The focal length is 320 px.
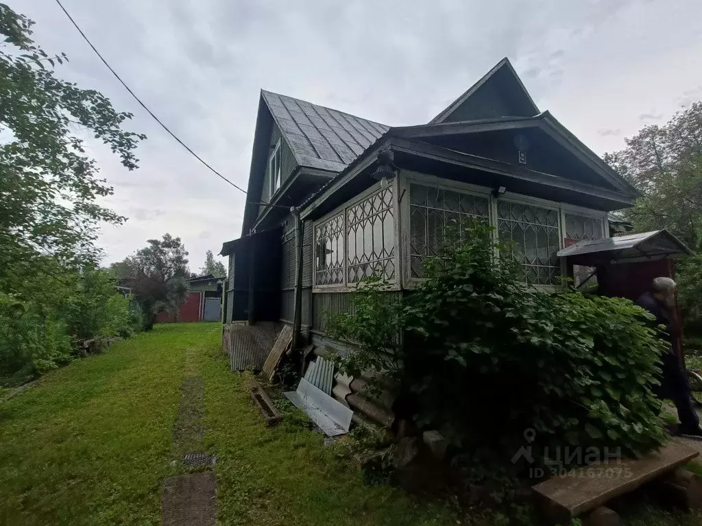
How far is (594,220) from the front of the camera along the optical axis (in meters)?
5.98

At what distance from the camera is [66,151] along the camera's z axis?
14.3 ft

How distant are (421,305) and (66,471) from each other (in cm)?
404

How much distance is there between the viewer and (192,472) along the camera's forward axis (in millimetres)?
3252

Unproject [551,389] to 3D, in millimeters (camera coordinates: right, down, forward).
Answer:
(1679, 1059, 2686)

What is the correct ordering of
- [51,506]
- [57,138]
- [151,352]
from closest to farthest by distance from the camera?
[51,506] → [57,138] → [151,352]

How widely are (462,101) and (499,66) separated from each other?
147 cm

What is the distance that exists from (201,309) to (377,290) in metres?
23.7

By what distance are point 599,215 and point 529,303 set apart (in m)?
4.49

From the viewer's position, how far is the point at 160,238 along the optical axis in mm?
20250

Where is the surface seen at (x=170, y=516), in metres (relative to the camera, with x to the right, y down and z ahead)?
(-1.47, 2.07, 2.61)

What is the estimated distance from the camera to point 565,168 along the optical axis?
589 cm

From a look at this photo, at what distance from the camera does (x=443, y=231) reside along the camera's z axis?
4176mm

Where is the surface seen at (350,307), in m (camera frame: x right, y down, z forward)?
(-0.01, 0.69, 4.90)

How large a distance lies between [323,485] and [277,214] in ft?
24.9

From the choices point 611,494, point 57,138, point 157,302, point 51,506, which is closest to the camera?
point 611,494

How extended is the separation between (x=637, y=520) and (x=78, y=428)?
6222 millimetres

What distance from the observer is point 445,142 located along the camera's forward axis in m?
4.58

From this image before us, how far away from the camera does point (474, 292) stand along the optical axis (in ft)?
9.50

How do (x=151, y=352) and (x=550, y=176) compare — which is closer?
(x=550, y=176)

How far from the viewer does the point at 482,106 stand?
629cm

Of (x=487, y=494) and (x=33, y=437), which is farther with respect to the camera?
(x=33, y=437)

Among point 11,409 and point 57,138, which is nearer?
point 57,138
